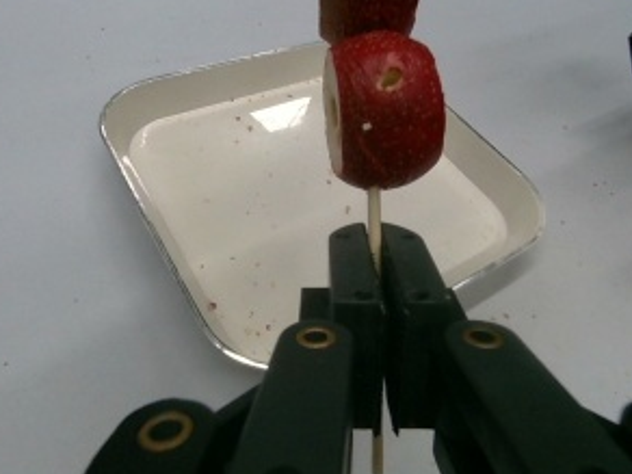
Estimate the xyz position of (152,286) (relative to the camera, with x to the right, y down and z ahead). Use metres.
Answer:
(-0.059, 0.018, 0.170)

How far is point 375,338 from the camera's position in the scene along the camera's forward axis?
77 mm

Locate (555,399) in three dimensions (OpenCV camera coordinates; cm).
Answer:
(2.9, 2.0, 5.6)

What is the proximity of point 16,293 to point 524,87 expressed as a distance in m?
0.284

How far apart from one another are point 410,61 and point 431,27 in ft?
0.871

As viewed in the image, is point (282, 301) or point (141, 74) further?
point (141, 74)

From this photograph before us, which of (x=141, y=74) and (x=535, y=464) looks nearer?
(x=535, y=464)

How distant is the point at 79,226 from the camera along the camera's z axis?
181mm

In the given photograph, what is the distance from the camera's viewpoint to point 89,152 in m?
0.205

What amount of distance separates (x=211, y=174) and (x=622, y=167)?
0.216 metres

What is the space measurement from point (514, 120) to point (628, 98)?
0.096 meters

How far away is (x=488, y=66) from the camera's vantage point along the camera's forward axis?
29.4 centimetres

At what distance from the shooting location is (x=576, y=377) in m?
0.169

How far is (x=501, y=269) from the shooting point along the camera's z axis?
0.196 metres

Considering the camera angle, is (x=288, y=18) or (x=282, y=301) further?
(x=288, y=18)

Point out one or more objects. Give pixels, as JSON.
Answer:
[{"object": "skewer", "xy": [373, 219]}]

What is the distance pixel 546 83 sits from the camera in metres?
0.292

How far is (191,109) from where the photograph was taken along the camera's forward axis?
22.5 centimetres
